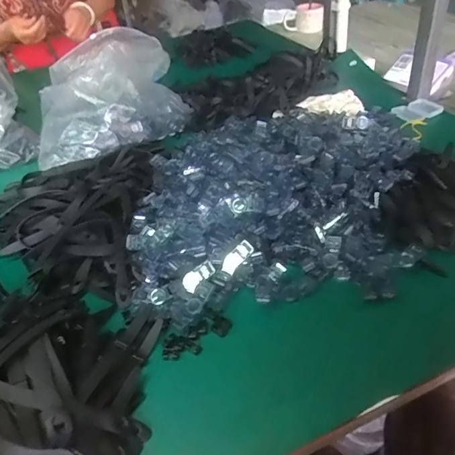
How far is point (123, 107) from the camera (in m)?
0.735
